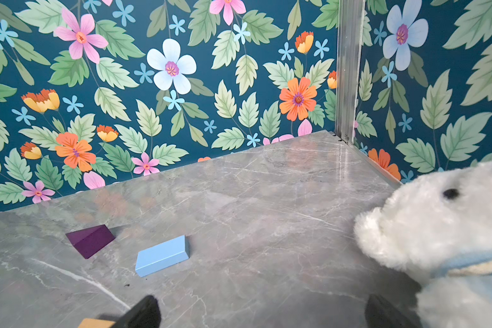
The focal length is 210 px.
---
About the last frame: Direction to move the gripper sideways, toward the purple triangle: left.
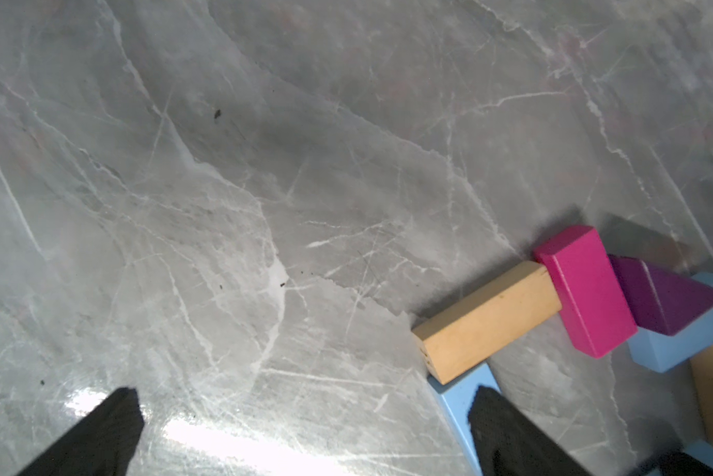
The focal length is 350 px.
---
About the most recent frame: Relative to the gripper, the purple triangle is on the right.
